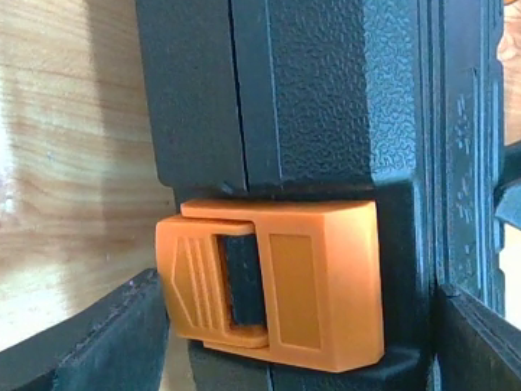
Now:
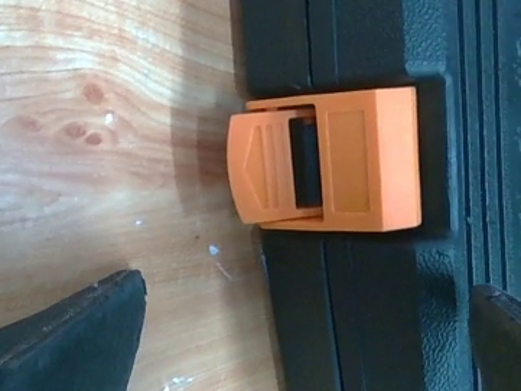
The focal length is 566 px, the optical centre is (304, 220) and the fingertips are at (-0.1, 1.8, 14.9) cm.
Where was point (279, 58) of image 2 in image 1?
[202, 148]
